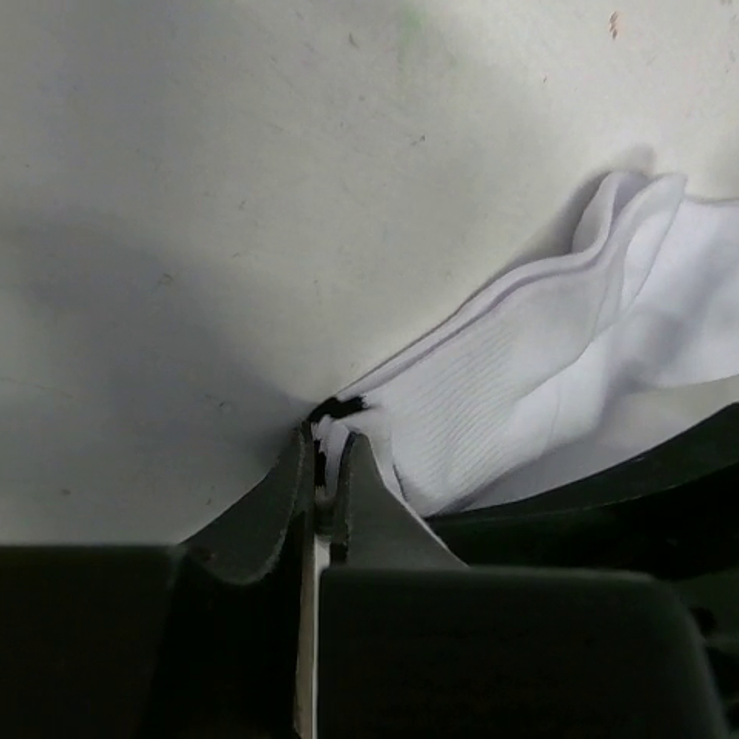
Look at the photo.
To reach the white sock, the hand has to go right.
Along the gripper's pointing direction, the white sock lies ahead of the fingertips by 3.2 in.
